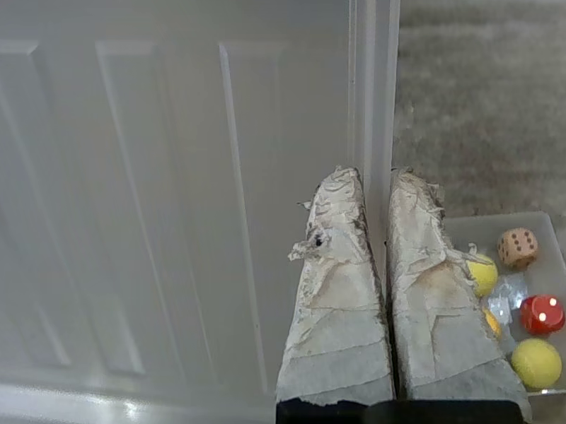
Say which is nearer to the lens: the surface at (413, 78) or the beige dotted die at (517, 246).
The beige dotted die at (517, 246) is nearer.
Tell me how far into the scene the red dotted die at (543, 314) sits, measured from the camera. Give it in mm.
Around 619 mm.
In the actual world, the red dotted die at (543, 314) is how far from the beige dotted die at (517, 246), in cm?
~10.8 cm
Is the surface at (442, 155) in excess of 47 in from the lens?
no
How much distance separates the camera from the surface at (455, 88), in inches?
That's 36.1 in.
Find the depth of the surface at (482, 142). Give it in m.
About 0.842 m from the camera.
